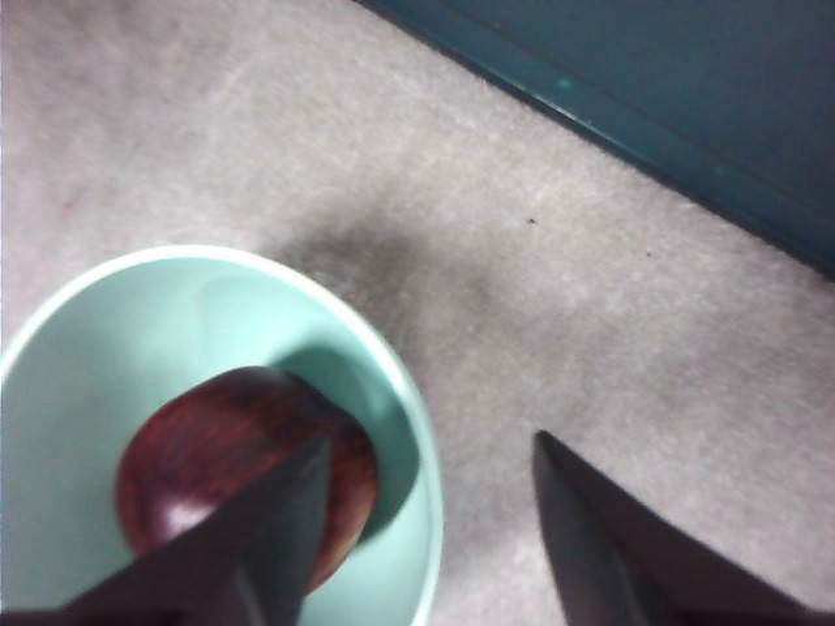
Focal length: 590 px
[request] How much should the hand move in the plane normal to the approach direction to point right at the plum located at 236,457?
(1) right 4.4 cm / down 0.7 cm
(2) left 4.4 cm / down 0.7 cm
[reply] (2) left 4.4 cm / down 0.7 cm
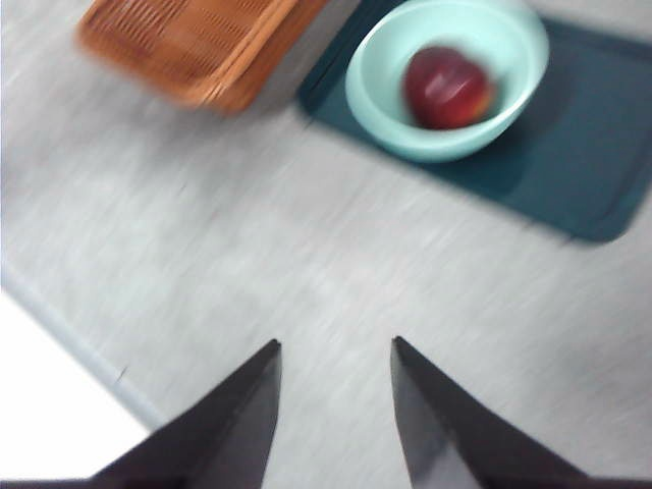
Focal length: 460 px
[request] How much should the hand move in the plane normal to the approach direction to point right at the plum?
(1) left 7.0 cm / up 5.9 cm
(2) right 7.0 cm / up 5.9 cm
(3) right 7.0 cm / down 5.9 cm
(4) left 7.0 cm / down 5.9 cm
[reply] (2) right 7.0 cm / up 5.9 cm
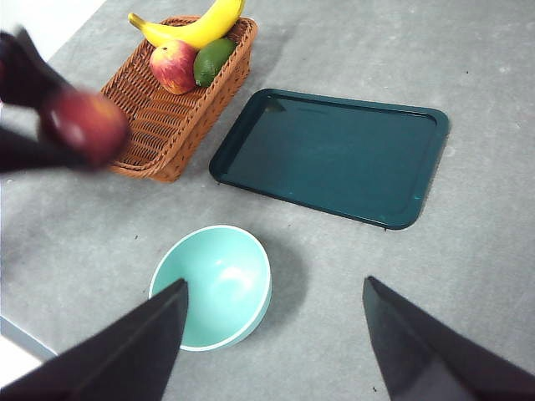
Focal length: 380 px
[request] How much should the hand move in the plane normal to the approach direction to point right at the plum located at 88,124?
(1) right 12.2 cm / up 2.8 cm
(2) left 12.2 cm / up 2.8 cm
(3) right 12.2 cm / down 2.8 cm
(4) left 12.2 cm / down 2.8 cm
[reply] (2) left 12.2 cm / up 2.8 cm
